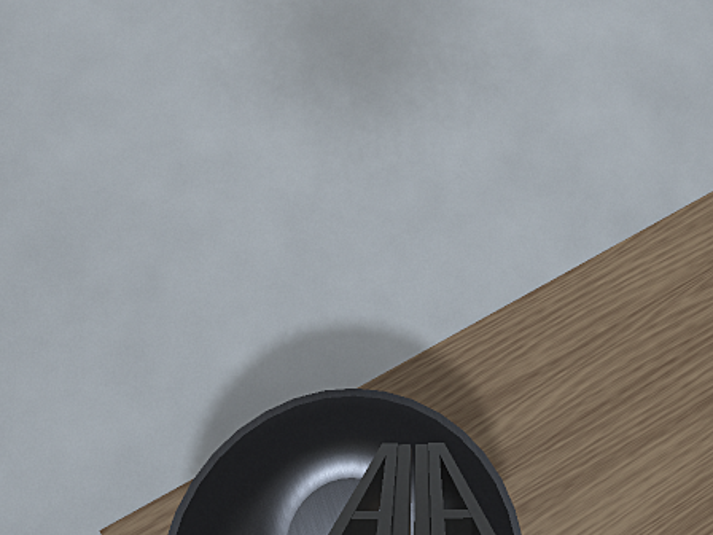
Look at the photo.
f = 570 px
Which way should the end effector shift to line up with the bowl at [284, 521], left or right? For the bowl at [284, 521], it's left.
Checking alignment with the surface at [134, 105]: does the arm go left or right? Going by the photo, left.
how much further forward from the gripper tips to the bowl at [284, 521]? 143 millimetres more.
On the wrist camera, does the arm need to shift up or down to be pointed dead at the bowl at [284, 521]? Move down in the image.
